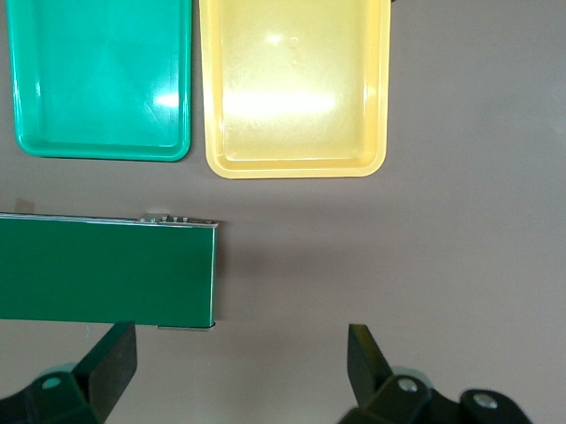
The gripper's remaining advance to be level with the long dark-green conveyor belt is 0.339 m.
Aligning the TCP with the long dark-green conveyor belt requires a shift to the left.
